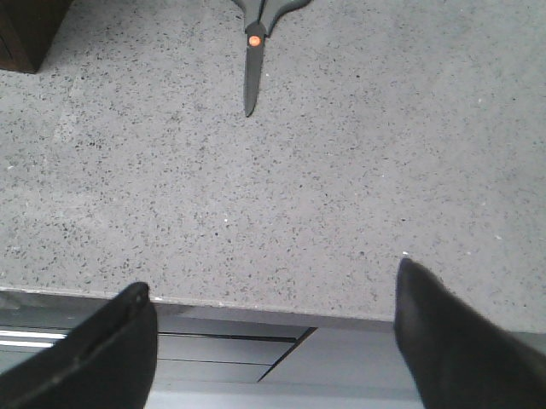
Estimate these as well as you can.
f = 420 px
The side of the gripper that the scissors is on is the left.
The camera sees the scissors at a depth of 38.8 cm.
